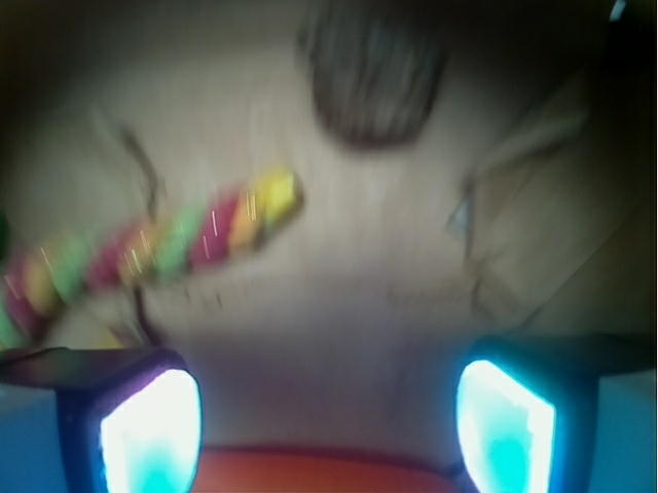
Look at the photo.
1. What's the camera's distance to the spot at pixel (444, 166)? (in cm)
10.6
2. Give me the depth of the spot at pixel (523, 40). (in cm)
9.9
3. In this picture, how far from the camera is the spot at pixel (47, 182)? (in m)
0.116
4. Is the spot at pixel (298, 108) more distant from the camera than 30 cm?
no
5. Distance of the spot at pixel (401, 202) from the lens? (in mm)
107
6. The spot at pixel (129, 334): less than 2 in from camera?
no
